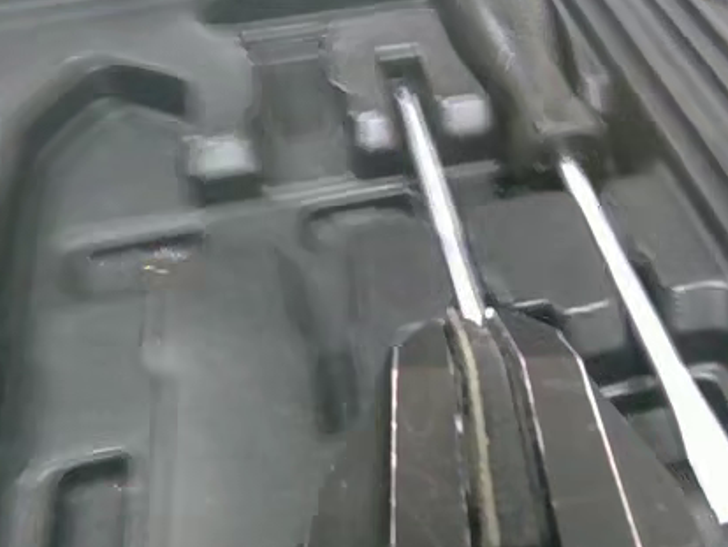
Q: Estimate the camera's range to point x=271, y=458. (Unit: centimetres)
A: approx. 10.0 centimetres
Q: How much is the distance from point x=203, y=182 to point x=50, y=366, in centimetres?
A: approx. 4.6 centimetres
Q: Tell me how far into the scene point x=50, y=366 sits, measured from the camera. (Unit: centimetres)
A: approx. 12.7 centimetres
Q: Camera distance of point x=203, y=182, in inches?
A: approx. 5.8 inches
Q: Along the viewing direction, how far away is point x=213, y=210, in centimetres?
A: approx. 15.0 centimetres
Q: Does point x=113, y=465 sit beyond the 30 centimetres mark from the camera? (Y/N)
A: N
